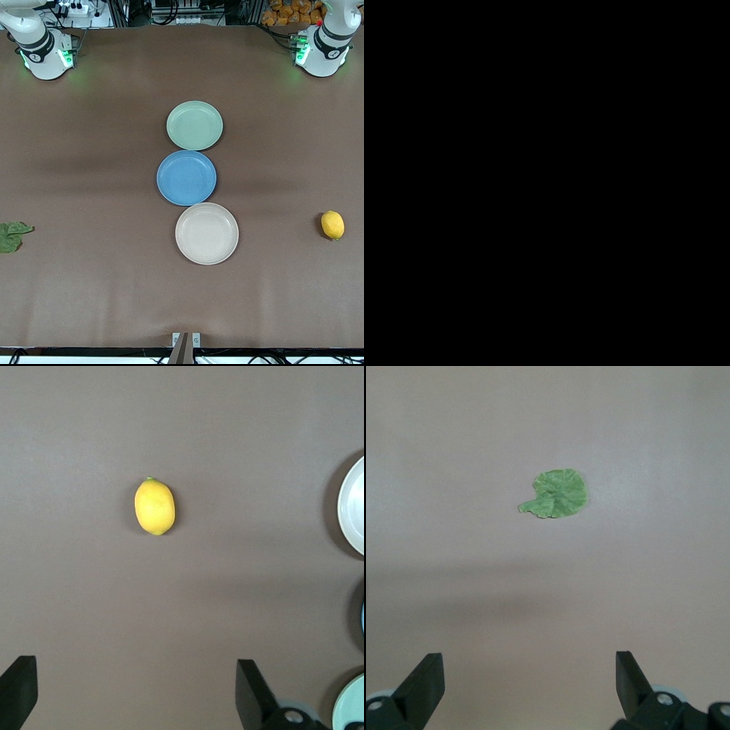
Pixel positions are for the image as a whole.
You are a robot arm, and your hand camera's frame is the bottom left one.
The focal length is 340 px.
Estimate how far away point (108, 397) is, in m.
0.548
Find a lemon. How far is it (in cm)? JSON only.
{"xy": [156, 505], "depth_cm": 52.3}
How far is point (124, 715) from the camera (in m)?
0.625
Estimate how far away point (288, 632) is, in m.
0.603
